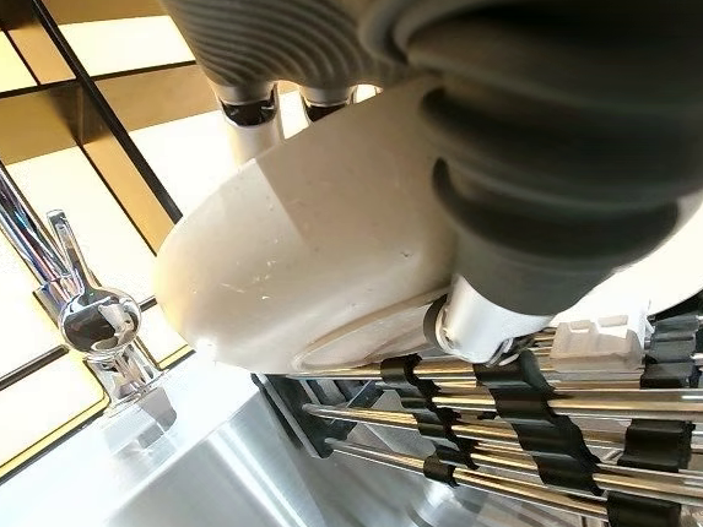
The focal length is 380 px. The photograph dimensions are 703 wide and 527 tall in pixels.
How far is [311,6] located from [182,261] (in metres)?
0.074

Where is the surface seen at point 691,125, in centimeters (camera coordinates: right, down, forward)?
(4.1, -1.7, 4.6)

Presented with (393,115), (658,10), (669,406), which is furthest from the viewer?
(669,406)

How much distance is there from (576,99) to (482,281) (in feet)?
0.117

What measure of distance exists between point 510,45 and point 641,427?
0.125 meters

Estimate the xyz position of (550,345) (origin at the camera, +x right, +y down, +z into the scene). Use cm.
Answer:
(8.2, 3.4, 15.9)

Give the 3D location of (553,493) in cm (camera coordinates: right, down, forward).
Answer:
(7.2, 8.2, 13.5)

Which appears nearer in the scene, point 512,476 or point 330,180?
point 330,180

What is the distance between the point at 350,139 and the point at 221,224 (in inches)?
1.61

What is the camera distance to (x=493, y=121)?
53 millimetres

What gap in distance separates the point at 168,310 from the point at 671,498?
161mm

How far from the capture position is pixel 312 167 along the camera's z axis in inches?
3.23

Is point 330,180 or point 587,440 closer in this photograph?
point 330,180

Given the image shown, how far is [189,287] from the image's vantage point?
114 millimetres

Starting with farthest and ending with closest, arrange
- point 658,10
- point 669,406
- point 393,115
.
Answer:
point 669,406 > point 393,115 > point 658,10

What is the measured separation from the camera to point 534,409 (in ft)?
0.390

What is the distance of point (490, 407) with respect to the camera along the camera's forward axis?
137 millimetres

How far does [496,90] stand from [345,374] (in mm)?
137

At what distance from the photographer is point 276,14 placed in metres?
0.071

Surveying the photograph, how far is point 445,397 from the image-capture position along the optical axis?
0.150 m

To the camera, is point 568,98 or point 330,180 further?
point 330,180

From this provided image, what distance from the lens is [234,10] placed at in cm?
7.3

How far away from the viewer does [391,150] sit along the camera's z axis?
76mm
